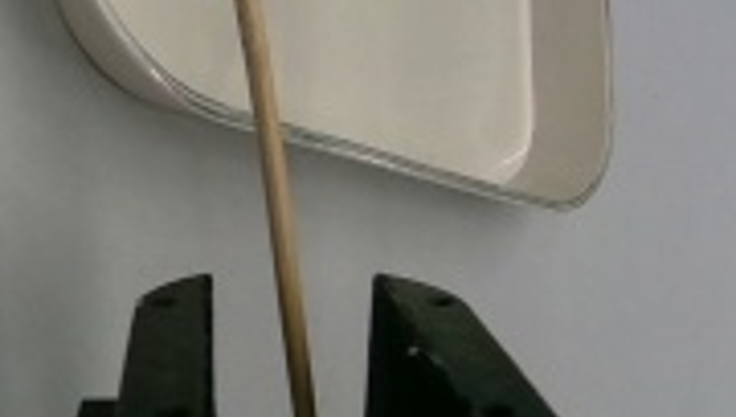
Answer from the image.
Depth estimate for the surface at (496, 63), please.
227 mm
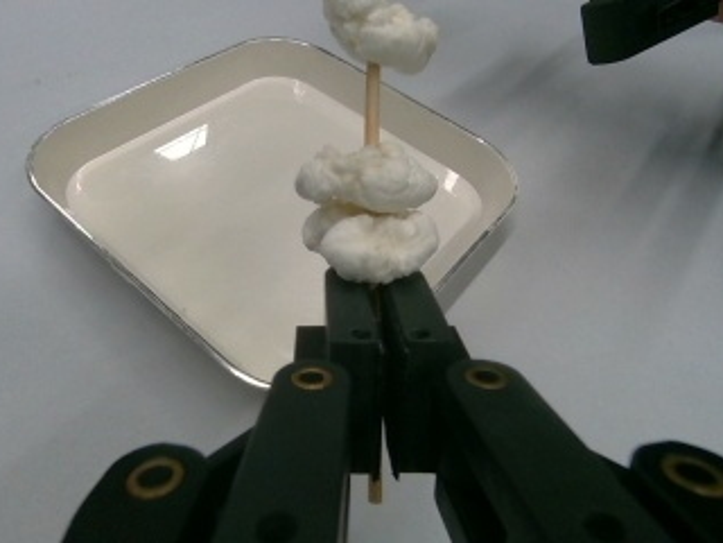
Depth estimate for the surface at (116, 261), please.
145 mm
